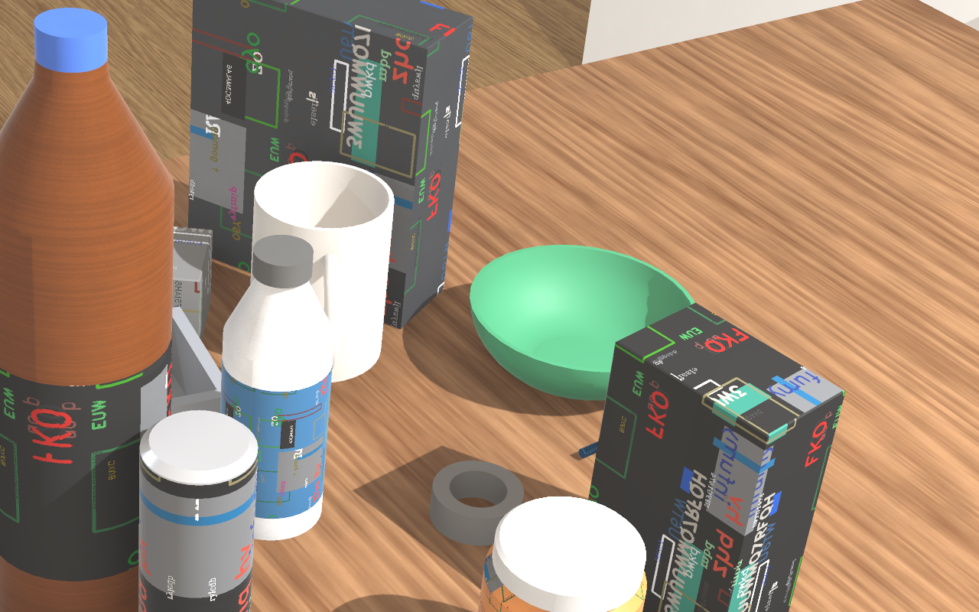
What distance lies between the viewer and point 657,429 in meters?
0.912

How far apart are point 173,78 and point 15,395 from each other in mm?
2314

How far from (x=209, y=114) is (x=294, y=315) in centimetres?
27.9

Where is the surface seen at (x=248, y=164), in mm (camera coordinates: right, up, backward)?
(-152, 89, -1161)

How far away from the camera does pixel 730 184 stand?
1.377m

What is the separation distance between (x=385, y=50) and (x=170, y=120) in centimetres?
194.1

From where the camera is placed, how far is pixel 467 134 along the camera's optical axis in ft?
4.592

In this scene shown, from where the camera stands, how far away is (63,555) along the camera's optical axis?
0.873 m

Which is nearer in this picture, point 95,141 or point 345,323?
point 95,141

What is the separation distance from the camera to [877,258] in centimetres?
130.7

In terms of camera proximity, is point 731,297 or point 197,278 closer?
point 197,278

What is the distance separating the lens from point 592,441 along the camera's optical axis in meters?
1.088

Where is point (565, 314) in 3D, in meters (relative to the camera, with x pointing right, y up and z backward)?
(0.049, -0.006, -1.184)

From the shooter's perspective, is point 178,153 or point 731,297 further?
point 178,153

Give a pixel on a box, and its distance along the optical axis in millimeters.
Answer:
[333,109], 1111 millimeters

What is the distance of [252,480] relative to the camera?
2.736ft

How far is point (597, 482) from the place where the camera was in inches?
37.69

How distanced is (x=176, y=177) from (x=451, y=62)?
0.286m
